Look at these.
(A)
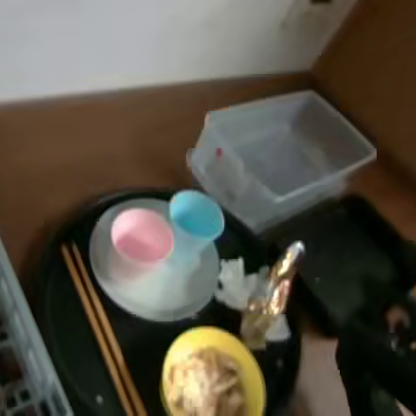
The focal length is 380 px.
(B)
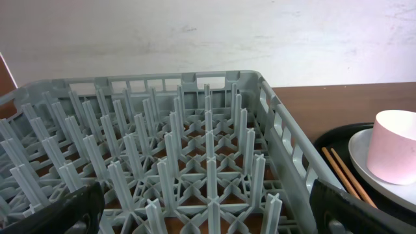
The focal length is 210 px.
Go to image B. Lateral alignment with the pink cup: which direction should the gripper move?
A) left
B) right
B
